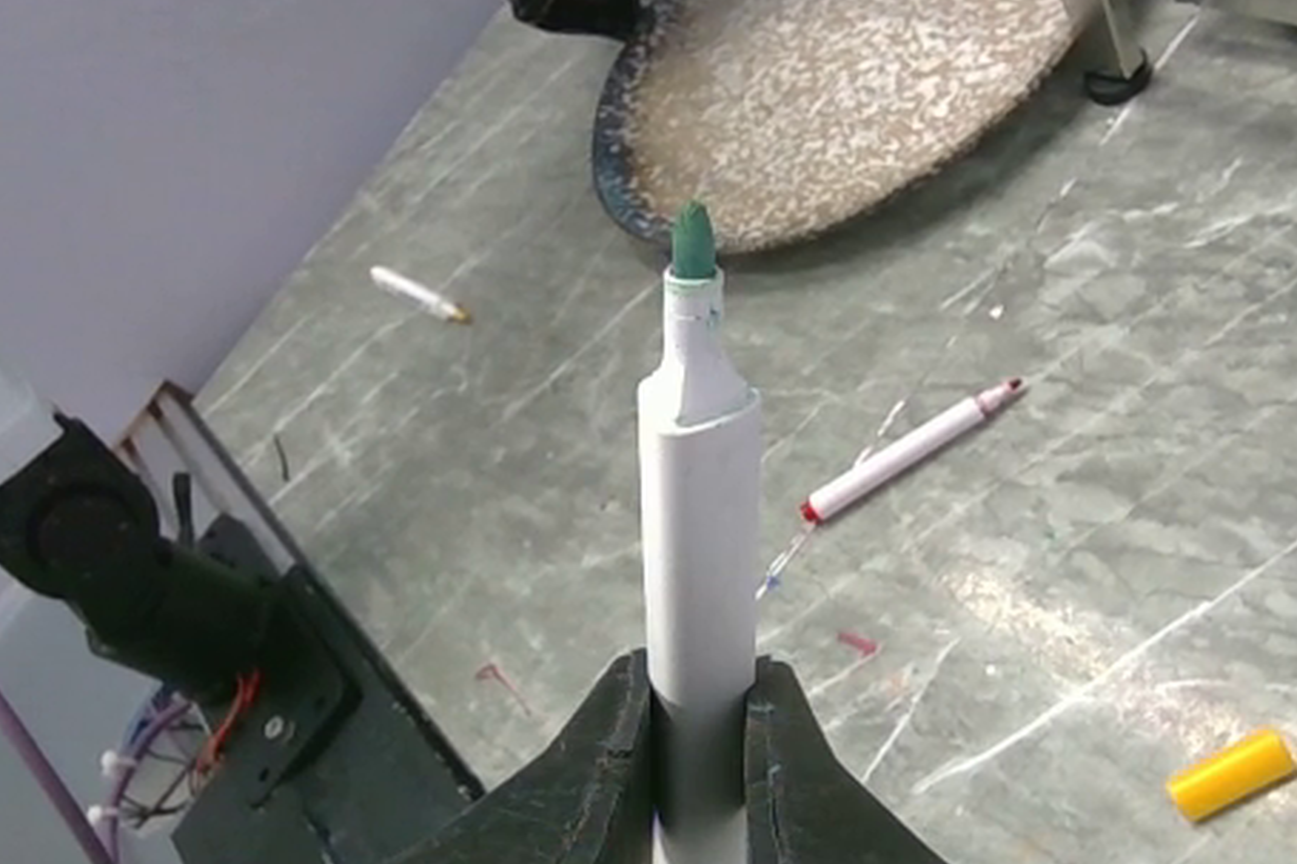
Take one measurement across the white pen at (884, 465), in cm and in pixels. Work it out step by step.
Actual size ≈ 8.6 cm
Opposite edges: (805, 515), (1020, 380)
Size in pixels = sqrt((1020 - 805)^2 + (515 - 380)^2) = 254 px
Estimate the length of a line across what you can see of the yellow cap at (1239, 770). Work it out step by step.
Actual size ≈ 3.1 cm
Opposite edges: (1174, 803), (1287, 747)
Size in pixels = sqrt((1287 - 1174)^2 + (803 - 747)^2) = 126 px
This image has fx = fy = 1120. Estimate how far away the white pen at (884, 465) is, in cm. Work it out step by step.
Distance = focal length * actual size / size in pixels = 1120 * 8.6 / 254 = 37.9 cm
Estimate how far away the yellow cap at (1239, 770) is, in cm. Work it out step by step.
Distance = focal length * actual size / size in pixels = 1120 * 3.1 / 126 = 27.6 cm
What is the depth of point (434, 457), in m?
0.555
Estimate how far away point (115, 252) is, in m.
0.711
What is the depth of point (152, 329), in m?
0.743
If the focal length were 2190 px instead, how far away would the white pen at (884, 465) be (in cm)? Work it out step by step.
Distance = focal length * actual size / size in pixels = 2190 * 8.6 / 254 = 74.1 cm
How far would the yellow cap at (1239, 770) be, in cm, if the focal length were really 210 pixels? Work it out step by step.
Distance = focal length * actual size / size in pixels = 210 * 3.1 / 126 = 5.2 cm
